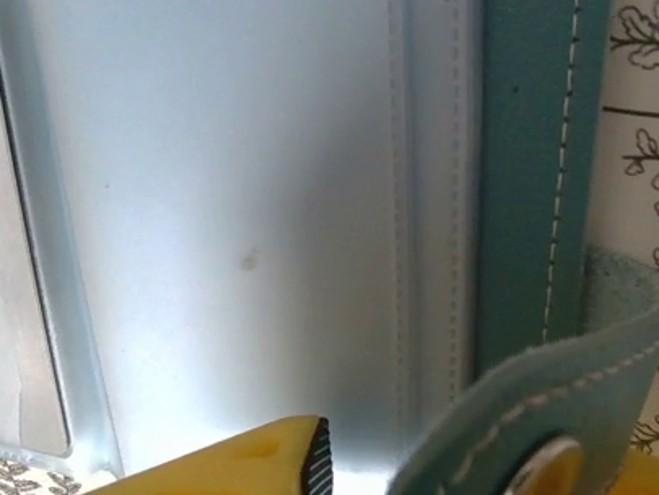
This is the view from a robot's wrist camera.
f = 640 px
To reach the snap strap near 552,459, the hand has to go right.
